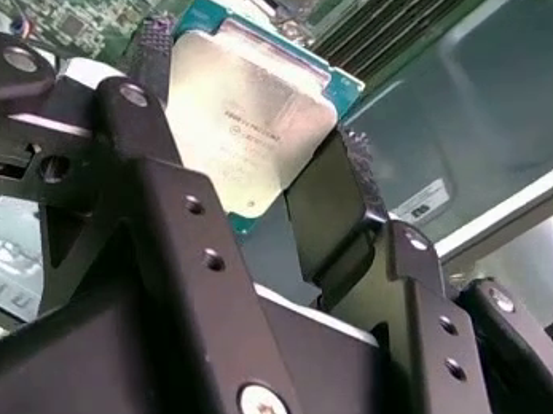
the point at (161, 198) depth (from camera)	8.3 cm
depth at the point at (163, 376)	6.9 cm
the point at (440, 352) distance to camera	9.2 cm
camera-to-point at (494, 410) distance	10.9 cm
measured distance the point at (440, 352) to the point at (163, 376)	4.1 cm
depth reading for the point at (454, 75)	34.9 cm
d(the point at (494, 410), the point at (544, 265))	36.0 cm
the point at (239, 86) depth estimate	14.0 cm
